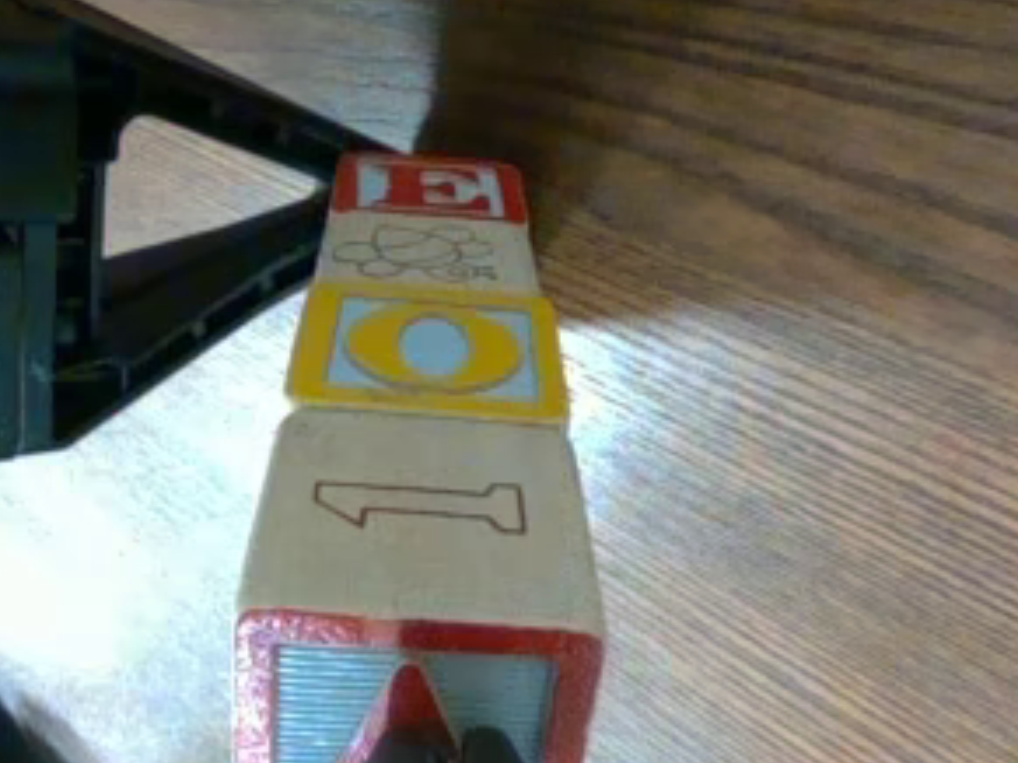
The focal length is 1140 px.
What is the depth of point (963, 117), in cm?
13.9
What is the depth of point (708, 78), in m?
0.163
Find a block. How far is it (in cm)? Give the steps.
Position in the image: (442, 351)
Edge pixels: (298, 339), (560, 361)
Size in the image = √((560 - 298)² + (361 - 339)²) = 263 px
Physical size ≈ 3.0 cm
Depth = focal length · physical size / size in the image = 1140 · 3.0 / 263 = 13.0 cm
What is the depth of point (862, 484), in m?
0.163
